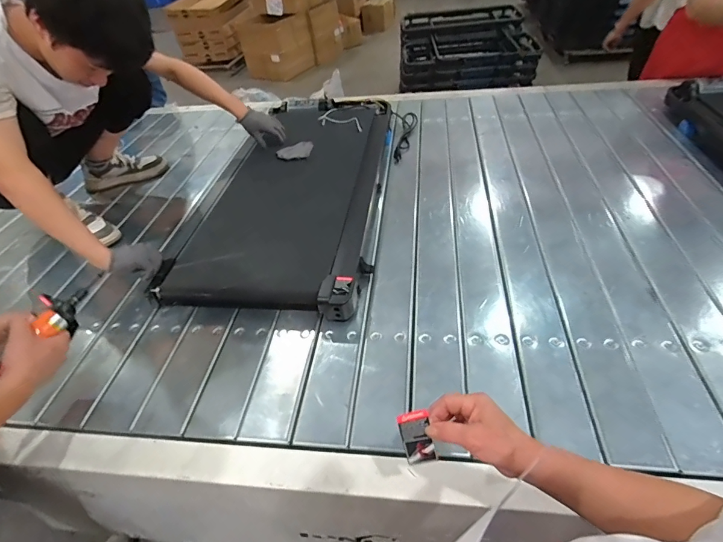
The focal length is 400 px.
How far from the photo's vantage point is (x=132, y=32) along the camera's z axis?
0.874 meters

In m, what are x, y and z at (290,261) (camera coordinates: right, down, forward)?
(-0.181, -0.024, 1.039)

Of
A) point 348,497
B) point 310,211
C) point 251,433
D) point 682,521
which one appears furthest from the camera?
point 310,211

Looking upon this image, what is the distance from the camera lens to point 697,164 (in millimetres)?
1197

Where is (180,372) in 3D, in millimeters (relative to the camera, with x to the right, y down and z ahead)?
(-376, 210, 849)

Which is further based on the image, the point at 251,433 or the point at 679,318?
the point at 679,318

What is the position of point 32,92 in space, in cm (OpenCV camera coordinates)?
(-75.9, -41.2, 93.1)

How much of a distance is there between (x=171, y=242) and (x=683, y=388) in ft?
3.843

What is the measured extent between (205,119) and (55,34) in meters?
1.063

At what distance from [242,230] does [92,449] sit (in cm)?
57.4

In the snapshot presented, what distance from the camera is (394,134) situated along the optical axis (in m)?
1.531

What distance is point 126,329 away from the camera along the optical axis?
95.2 cm

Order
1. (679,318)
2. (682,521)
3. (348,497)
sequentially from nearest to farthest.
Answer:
(682,521) < (348,497) < (679,318)

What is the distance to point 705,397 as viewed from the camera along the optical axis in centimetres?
68.7

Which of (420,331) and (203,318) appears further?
(203,318)

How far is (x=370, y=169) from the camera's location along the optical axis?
1.216 m

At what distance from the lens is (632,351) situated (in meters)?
0.753

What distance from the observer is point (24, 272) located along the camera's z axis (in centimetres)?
125.0

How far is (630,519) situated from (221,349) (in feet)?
2.463

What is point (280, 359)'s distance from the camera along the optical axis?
84.0 cm

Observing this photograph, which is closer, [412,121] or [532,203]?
[532,203]

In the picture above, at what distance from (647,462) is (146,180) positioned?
1.641 metres

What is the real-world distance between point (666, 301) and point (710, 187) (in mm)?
522
